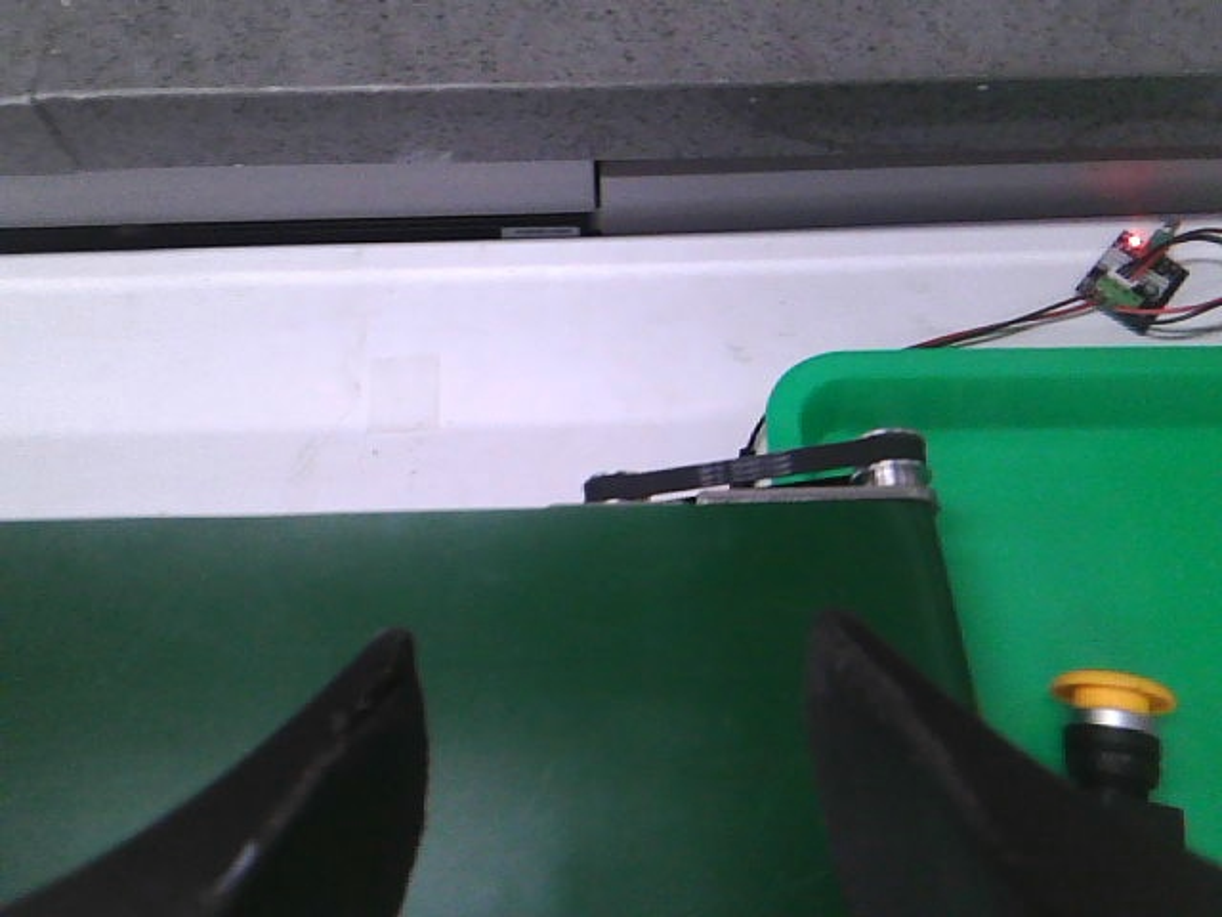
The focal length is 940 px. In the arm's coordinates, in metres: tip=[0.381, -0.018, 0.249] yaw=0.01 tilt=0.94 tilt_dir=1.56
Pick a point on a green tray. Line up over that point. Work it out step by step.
Green tray: at (1075, 459)
Where the gripper would land: (615, 891)
Offset right in the picture ≈ 0.191 m
Offset up in the picture ≈ 0.165 m
Picture right, in the arm's axes = (cos(yaw), sin(yaw)) = (cos(0.01), sin(0.01)) = (1.000, 0.010)
Picture up, in the arm's axes = (-sin(yaw), cos(yaw)) = (-0.010, 1.000)
Move = offset right × picture right + offset up × picture up = 0.191 × (1.000, 0.010) + 0.165 × (-0.010, 1.000) = (0.189, 0.167) m
Goal = tip + move = (0.381, -0.018) + (0.189, 0.167) = (0.570, 0.149) m
Length of the move = √(0.189² + 0.167²) = 0.252 m
Already lined up (within 0.02 m)? 0.252 ≥ 0.02, so no
